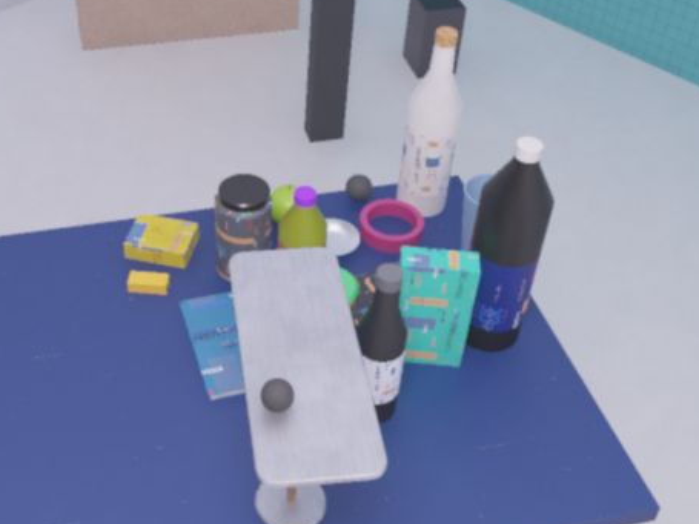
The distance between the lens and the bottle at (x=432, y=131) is 5 ft.
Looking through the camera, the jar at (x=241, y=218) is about 4 ft away.
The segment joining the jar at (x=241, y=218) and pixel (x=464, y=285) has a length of 1 ft.
